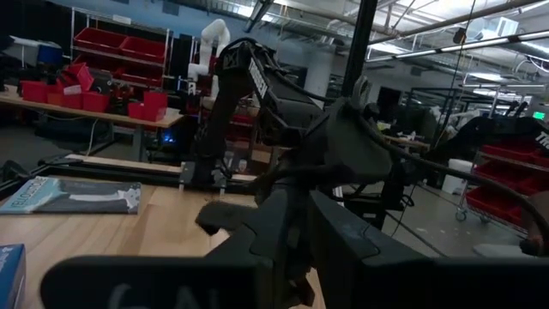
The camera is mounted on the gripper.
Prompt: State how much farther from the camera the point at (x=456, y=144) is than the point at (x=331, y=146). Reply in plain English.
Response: About 0.427 m further away.

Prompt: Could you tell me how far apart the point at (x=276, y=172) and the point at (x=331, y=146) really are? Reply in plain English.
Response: Straight line: 0.084 m.

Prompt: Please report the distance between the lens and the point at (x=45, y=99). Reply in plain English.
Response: I'd estimate 2.156 m.

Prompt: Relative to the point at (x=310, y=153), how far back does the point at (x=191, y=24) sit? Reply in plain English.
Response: It's 4.560 m deeper.

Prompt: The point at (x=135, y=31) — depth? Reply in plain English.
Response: Roughly 4.273 m.

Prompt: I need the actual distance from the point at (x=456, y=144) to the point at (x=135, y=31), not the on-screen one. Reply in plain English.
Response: About 4.858 m apart.

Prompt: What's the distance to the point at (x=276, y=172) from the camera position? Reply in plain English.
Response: Roughly 0.299 m.

